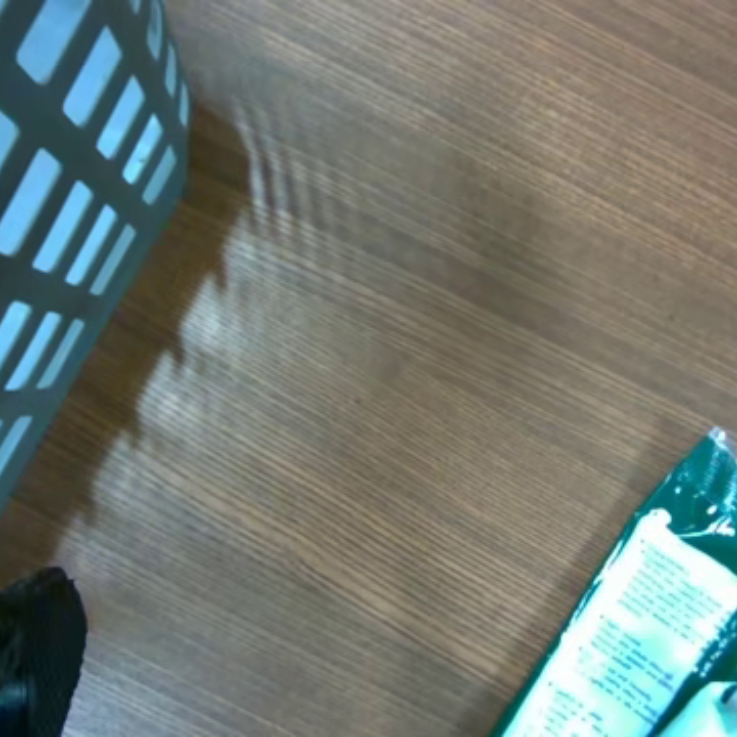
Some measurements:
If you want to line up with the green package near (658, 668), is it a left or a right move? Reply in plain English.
To center on the green package near (658, 668), the arm must translate right.
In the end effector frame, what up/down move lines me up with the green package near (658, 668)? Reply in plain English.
The up/down move of the end effector in its own frame that lines it up with the green package near (658, 668) is 6.0 inches down.
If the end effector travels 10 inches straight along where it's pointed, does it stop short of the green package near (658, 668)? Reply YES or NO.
NO
